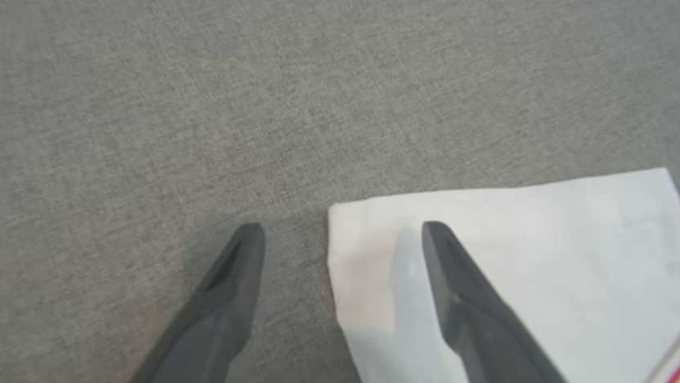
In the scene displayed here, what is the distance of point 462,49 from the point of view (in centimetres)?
16.0

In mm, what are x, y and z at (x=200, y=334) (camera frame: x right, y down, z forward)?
(-27, 27, 75)

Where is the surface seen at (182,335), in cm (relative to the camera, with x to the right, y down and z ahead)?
(-2.9, 2.7, 7.4)

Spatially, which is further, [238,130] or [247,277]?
[238,130]

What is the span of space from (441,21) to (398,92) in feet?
0.14

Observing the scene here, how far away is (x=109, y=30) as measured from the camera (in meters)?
0.13

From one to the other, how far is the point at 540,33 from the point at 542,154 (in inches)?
2.23

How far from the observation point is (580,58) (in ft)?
0.55

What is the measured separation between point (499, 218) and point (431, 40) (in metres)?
0.08

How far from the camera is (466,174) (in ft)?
0.46

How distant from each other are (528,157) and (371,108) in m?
0.06

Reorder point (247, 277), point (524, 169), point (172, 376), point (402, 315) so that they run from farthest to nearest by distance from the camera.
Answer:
point (524, 169) > point (402, 315) > point (247, 277) > point (172, 376)

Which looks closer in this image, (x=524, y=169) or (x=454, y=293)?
(x=454, y=293)

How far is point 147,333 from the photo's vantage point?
10.3 cm

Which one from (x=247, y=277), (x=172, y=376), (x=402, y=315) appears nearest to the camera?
(x=172, y=376)

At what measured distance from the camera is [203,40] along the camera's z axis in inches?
5.38

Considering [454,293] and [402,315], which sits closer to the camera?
[454,293]

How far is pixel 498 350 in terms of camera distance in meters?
0.07

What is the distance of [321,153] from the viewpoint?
13.1 cm

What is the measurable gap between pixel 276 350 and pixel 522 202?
0.308ft

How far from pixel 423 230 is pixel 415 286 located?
0.081ft

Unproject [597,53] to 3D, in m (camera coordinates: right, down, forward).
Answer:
(0.111, -0.060, 0.168)

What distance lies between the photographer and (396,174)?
135mm
